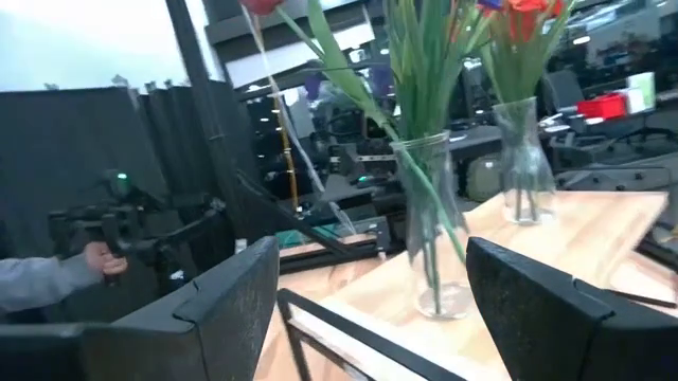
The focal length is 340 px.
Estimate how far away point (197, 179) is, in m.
2.79
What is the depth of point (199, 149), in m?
2.84
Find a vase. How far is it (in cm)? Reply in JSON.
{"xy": [528, 184], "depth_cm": 39.3}
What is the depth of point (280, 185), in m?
3.94
